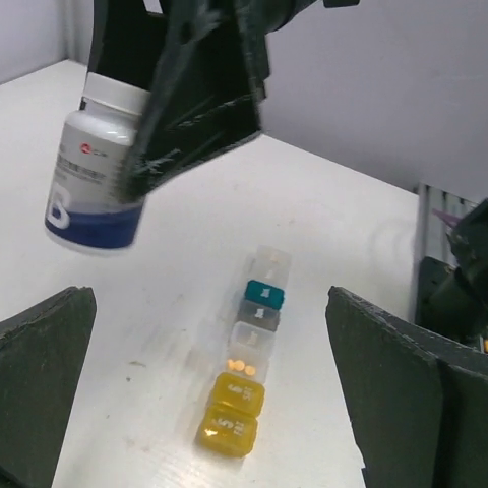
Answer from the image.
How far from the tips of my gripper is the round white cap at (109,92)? 11.1 centimeters
